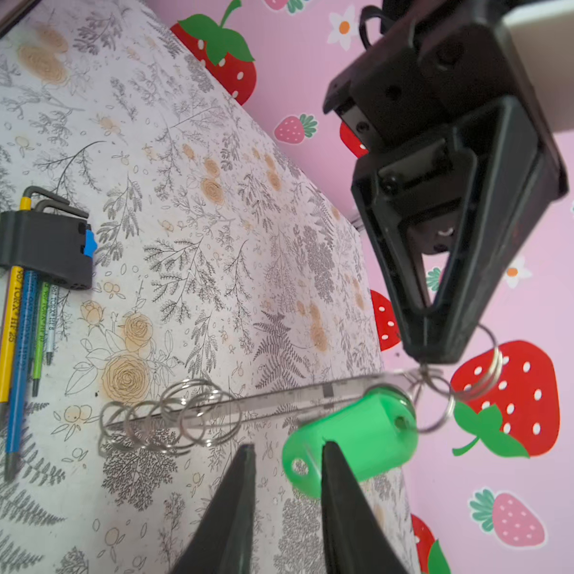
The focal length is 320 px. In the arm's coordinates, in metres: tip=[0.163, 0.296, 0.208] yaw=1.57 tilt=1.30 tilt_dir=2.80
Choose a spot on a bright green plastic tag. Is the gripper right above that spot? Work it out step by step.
Bright green plastic tag: pixel (372, 429)
Where the gripper would land: (27, 511)
Gap right in the picture ≈ 0.022 m
Gap up in the picture ≈ 0.009 m
Picture right, in the arm's axes = (cos(yaw), sin(yaw)) = (cos(1.57), sin(1.57)) = (0.001, 1.000)
Picture up, in the arm's axes = (-sin(yaw), cos(yaw)) = (-1.000, 0.001)
Move = gap right × picture right + gap up × picture up = 0.022 × (0.001, 1.000) + 0.009 × (-1.000, 0.001) = (-0.009, 0.022) m
Goal = tip + move = (0.163, 0.296) + (-0.009, 0.022) = (0.154, 0.318) m
Length of the move = √((-0.009)² + 0.022²) = 0.024 m
Lined up (within 0.02 m)? 0.024 ≥ 0.02, so no
